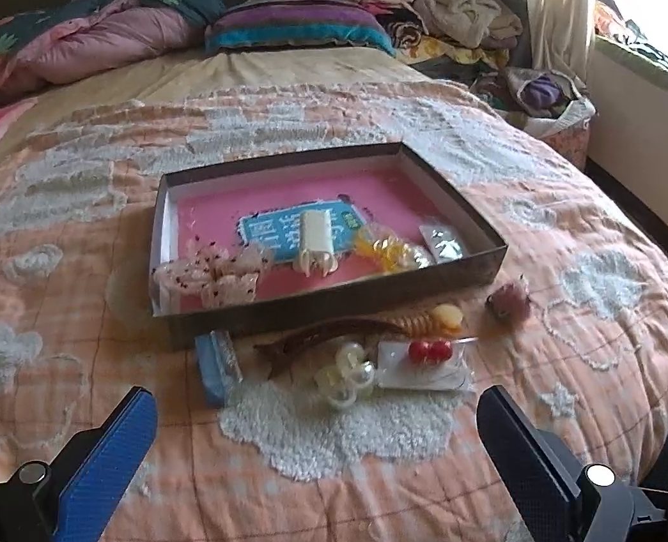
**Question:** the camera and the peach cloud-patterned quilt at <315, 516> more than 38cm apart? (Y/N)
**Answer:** N

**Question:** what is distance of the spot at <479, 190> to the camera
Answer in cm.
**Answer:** 48cm

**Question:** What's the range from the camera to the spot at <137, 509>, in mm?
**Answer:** 191mm

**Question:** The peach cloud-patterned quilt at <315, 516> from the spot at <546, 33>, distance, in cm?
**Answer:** 205cm

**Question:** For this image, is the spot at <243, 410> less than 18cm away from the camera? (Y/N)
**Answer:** N

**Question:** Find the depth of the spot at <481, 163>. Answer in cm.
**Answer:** 55cm

